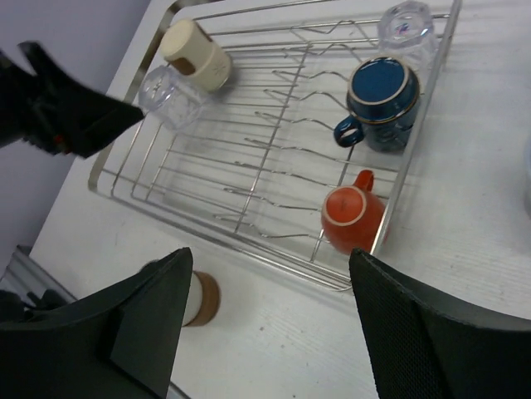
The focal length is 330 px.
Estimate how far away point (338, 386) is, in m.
0.316
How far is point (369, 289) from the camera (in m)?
0.120
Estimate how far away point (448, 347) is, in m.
0.067
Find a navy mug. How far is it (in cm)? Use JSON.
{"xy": [384, 86], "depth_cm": 27.1}
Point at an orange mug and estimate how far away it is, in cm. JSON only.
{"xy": [353, 211], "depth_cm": 27.6}
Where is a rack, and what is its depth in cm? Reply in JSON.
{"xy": [242, 180], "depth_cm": 45.2}
